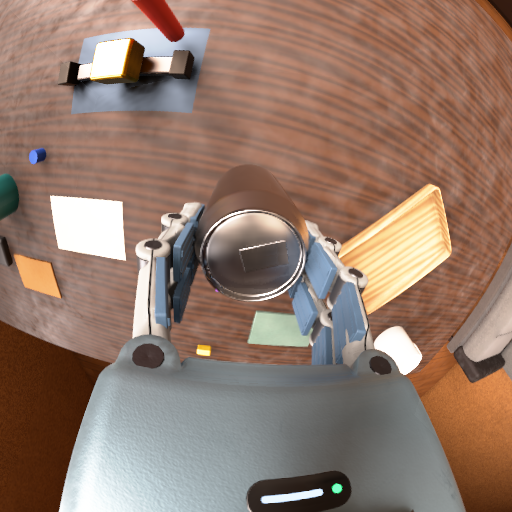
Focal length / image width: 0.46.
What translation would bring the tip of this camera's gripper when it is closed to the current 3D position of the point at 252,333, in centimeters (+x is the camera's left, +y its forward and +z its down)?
(0.1, 28.2, 14.8)

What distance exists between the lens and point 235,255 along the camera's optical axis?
0.393ft

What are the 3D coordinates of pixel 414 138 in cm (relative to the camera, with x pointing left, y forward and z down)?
(-23.9, 26.6, -17.7)

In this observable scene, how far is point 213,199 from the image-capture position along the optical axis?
12.9cm

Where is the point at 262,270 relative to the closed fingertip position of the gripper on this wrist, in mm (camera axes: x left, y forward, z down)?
(-9, -24, 8)

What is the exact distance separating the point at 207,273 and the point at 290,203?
0.06m

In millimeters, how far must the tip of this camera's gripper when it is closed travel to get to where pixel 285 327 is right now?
316

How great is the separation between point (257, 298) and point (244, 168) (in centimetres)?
10.8

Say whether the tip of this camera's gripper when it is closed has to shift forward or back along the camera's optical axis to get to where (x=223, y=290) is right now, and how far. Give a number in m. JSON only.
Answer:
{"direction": "back", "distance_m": 0.020}

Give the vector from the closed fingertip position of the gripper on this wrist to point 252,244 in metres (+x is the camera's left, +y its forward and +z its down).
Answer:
(-0.004, -0.032, -0.006)

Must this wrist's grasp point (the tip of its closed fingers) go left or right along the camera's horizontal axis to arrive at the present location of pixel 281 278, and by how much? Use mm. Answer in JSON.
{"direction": "right", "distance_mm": 19}

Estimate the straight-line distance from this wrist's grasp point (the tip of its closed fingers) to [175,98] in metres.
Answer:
0.23

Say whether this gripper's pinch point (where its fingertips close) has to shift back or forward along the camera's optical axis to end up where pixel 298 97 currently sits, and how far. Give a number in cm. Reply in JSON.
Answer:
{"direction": "forward", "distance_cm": 9.3}

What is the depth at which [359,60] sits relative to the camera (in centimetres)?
21.2

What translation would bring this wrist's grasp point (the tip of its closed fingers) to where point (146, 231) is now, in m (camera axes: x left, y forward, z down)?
(0.157, 0.173, -0.036)

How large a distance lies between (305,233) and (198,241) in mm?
57

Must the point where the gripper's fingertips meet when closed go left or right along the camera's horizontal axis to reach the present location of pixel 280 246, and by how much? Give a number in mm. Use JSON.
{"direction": "right", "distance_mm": 18}

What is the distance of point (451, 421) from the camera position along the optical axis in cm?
205.6

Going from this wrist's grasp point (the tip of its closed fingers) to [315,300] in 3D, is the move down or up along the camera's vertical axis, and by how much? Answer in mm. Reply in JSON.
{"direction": "down", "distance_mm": 26}

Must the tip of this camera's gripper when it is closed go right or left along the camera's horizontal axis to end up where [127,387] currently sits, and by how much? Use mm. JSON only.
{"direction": "left", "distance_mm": 20}
